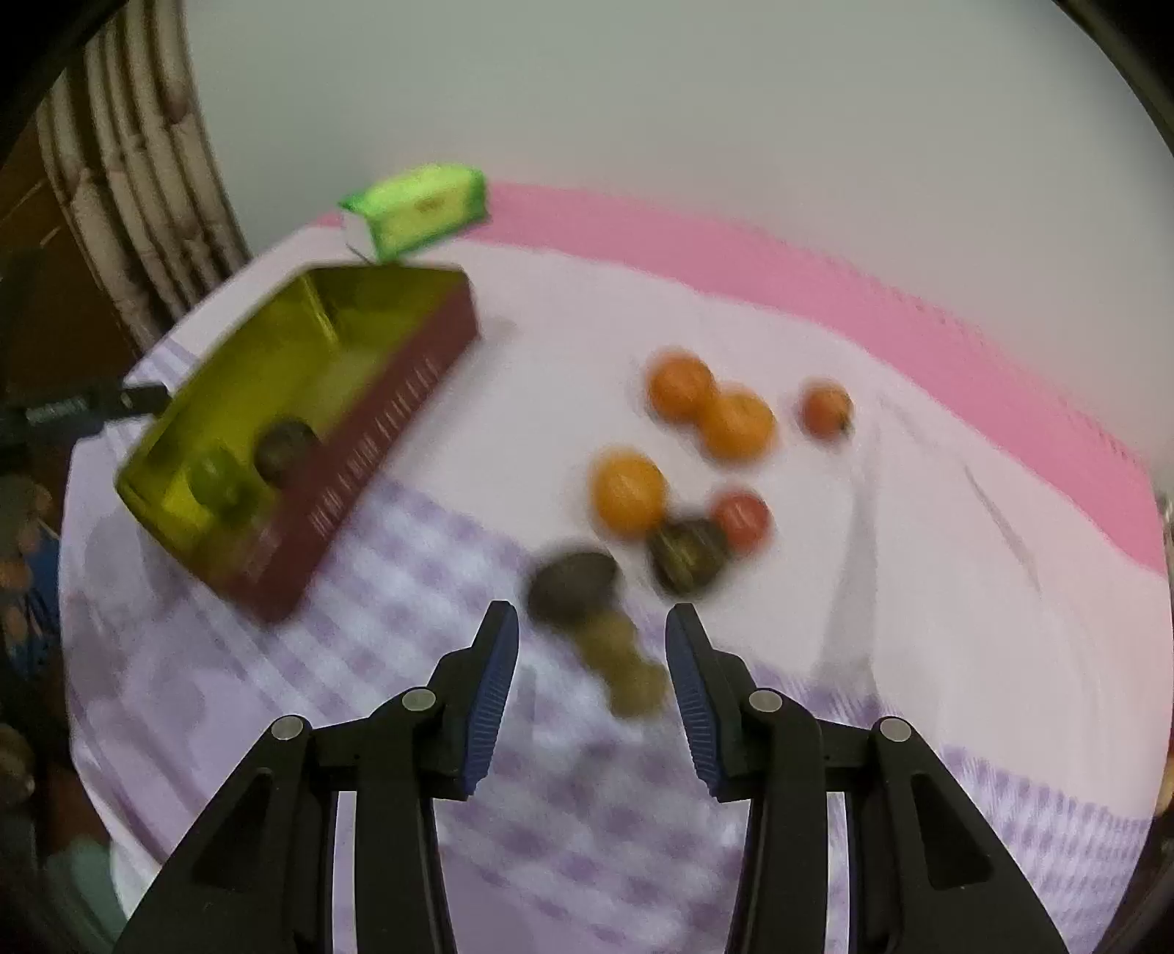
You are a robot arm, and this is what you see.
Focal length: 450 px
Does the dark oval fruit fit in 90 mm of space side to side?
yes

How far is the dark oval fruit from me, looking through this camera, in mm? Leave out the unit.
169

